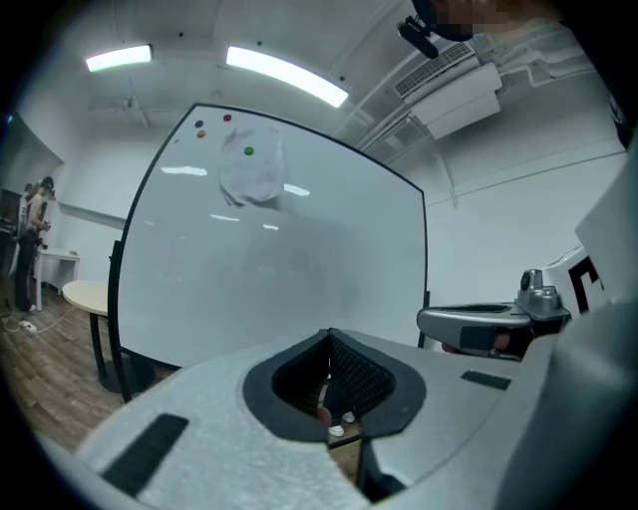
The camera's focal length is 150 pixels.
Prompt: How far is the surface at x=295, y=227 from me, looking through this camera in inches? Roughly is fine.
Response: ~17 in.

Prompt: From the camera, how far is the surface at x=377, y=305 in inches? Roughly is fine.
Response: ~21 in.

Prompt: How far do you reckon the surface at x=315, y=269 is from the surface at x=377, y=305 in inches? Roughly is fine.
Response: ~11 in.

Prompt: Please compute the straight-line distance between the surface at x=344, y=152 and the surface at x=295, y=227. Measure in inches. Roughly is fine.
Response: ~15 in.

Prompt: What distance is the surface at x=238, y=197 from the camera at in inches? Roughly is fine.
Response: ~15 in.

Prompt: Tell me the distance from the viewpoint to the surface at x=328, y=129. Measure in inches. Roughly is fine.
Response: ~62 in.

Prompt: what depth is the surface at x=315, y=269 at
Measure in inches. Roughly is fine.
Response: ~18 in.

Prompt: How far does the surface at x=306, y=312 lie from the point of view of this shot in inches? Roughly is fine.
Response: ~17 in.

